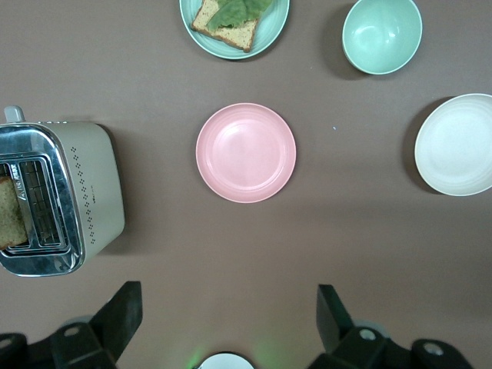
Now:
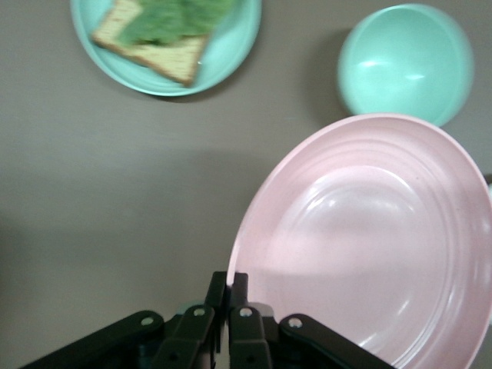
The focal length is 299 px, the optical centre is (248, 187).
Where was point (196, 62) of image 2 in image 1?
[252, 36]
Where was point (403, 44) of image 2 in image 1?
[384, 13]
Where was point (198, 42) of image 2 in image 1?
[253, 23]
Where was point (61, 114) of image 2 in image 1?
[173, 74]
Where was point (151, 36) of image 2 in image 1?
[227, 23]
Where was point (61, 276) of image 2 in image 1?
[179, 171]
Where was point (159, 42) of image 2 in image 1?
[231, 26]
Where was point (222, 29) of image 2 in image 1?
[267, 13]
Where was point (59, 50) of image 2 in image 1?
[169, 34]
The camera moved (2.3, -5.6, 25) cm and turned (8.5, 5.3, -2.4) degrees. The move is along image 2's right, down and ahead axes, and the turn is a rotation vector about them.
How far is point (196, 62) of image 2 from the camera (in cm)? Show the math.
Match in image 1: (252, 36)
Lens distortion: small
Corrected for the turn = (252, 36) rotated by (-8.5, -5.3, 2.4) degrees = (230, 88)
Shift in x = 230 − 196 = 34 px
Pixels from centre = 230 − 248 = -18 px
Depth = (focal length × move right − pixels from centre × move ahead) ÷ shift = (299 × 2.3 − (-18) × 25) ÷ 34 = (687.7 − (-450)) ÷ 34 = 1137.7 ÷ 34 = 33.5 cm
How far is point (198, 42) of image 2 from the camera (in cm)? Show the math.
Match in image 1: (253, 23)
Lens distortion: small
Corrected for the turn = (253, 23) rotated by (-8.5, -5.3, 2.4) degrees = (231, 76)
Shift in y = 76 − 42 = 34 px
Pixels from centre = 76 − 187 = -111 px
Depth = (focal length × move down − pixels from centre × move ahead) ÷ shift = (299 × (-5.6) − (-111) × 25) ÷ 34 = (-1674.4 − (-2775)) ÷ 34 = 1100.6 ÷ 34 = 32.4 cm
